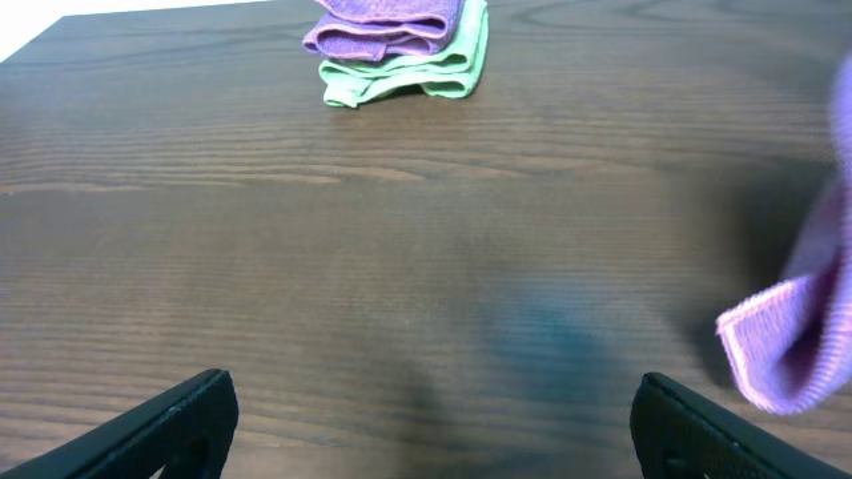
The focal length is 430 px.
From the tips of the fingers, how far is it to the purple cloth seen at (368,28)? Answer in inches. A rough figure will do. Number only. -> 13
From the tips of the fingers, how far is it to the green cloth seen at (445,72)? Answer in inches. A rough figure will do. Number only. -> 13
